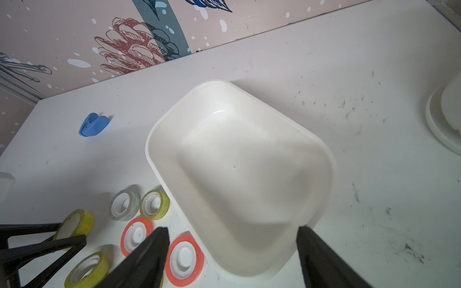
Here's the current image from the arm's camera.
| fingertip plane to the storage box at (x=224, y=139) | 20 cm |
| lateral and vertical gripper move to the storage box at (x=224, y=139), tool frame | left: 1 cm / down: 4 cm |
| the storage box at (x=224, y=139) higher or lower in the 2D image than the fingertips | higher |
